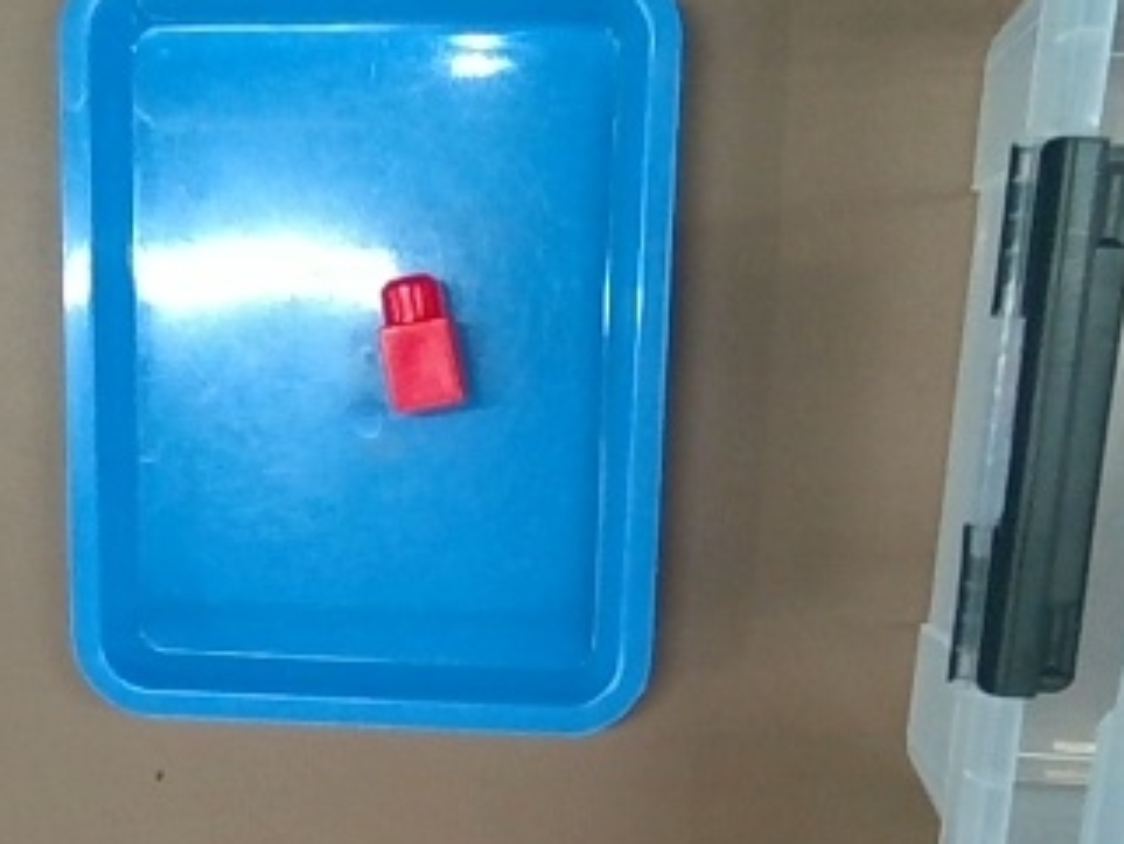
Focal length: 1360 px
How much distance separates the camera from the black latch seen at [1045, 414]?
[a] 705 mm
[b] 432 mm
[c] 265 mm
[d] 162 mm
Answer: [b] 432 mm
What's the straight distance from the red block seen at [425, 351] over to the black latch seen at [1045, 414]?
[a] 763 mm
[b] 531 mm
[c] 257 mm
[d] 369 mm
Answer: [c] 257 mm
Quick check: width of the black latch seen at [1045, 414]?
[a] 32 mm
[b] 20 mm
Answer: [a] 32 mm
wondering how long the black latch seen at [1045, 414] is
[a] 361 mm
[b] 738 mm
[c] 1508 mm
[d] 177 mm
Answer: [d] 177 mm
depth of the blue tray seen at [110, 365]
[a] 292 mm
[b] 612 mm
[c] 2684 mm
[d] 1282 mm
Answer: [b] 612 mm
